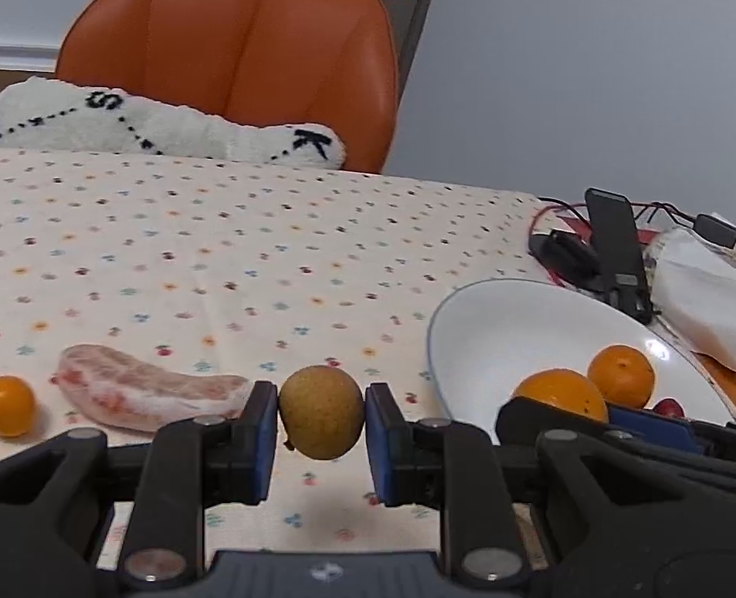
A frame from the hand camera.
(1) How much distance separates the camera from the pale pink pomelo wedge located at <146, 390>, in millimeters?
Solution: 224
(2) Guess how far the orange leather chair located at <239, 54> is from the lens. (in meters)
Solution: 0.752
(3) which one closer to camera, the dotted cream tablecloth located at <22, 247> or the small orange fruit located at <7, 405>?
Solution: small orange fruit
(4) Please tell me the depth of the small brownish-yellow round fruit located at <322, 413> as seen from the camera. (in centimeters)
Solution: 14.9
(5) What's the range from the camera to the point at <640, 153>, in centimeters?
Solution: 103.6
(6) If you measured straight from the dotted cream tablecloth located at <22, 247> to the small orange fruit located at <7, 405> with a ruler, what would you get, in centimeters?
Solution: 14.7
